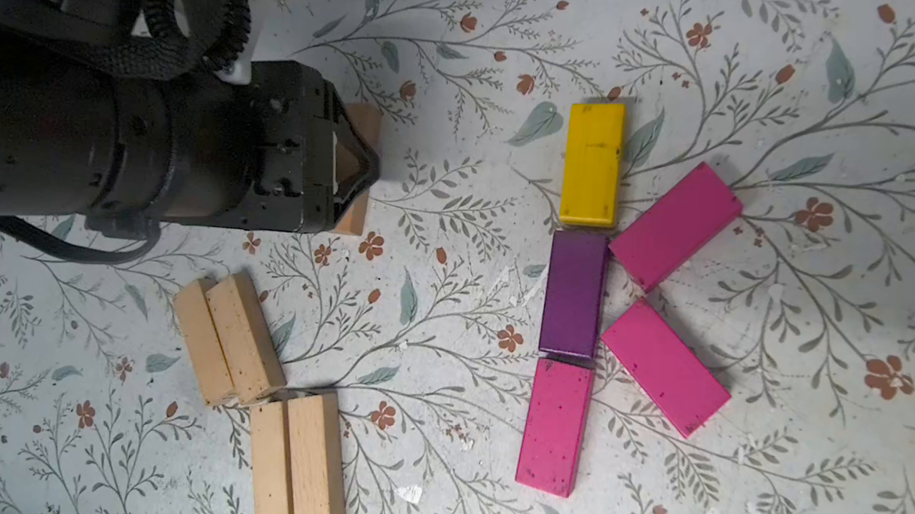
In image coordinates where y increases downward, which object has the smaller y value: the magenta block @ [555, 424] or the purple block @ [573, 292]?
the purple block
Turn the image a quarter turn counterclockwise. Which of the purple block @ [573, 292] or the magenta block @ [555, 424] would then be further left?
the purple block
